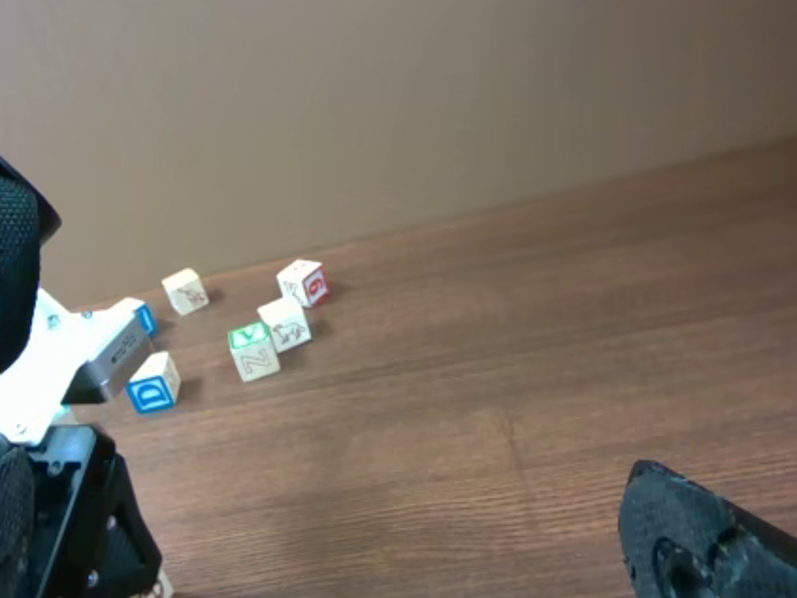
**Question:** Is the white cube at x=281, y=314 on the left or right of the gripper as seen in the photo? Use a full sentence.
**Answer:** The white cube at x=281, y=314 is positioned to the gripper's left.

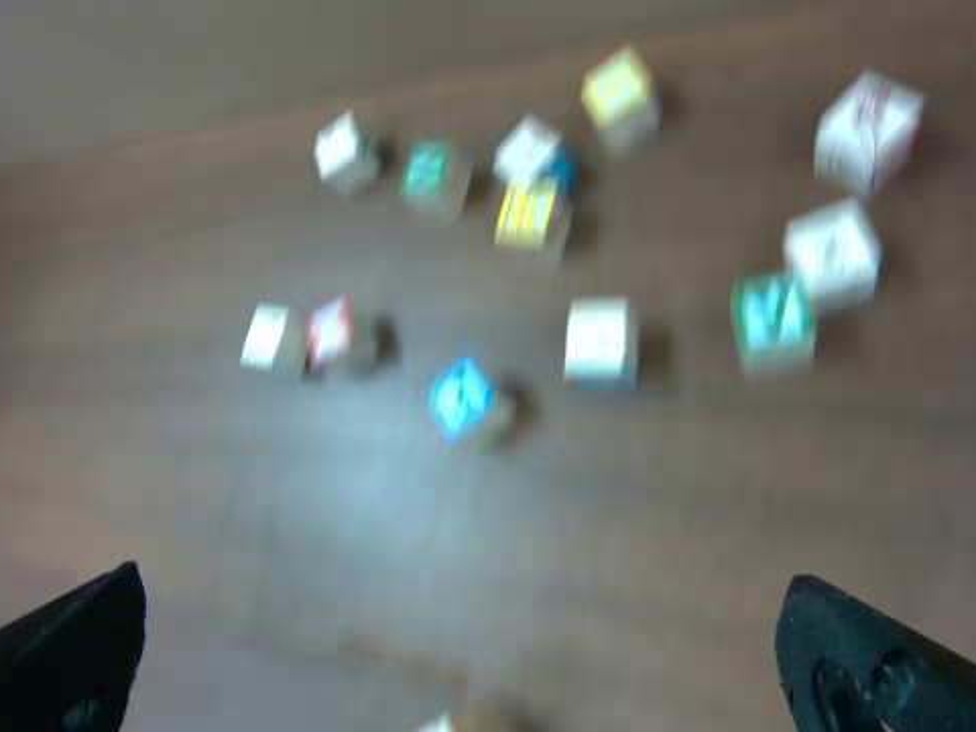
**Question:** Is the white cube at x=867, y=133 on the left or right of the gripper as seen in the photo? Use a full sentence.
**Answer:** The white cube at x=867, y=133 is positioned to the gripper's right.

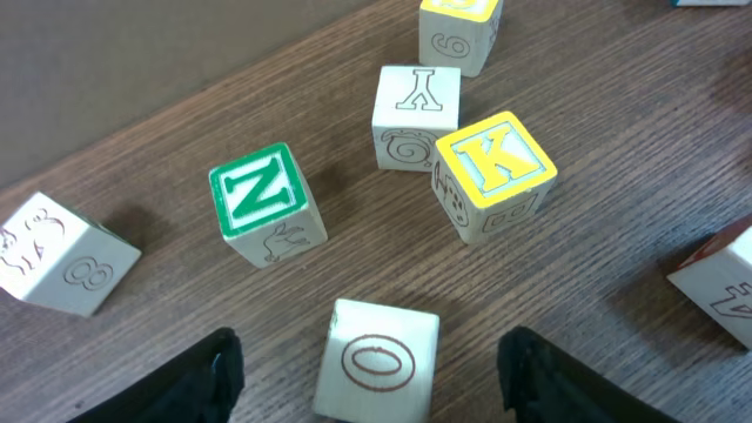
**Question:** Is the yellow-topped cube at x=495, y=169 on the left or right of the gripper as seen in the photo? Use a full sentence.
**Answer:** The yellow-topped cube at x=495, y=169 is positioned to the gripper's right.

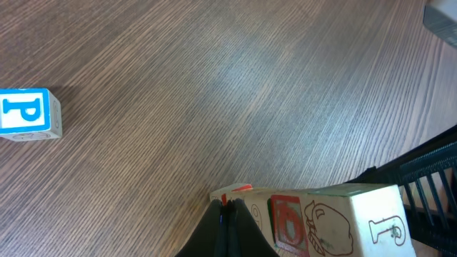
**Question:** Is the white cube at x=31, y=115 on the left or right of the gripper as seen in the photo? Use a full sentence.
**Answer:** The white cube at x=31, y=115 is positioned to the gripper's left.

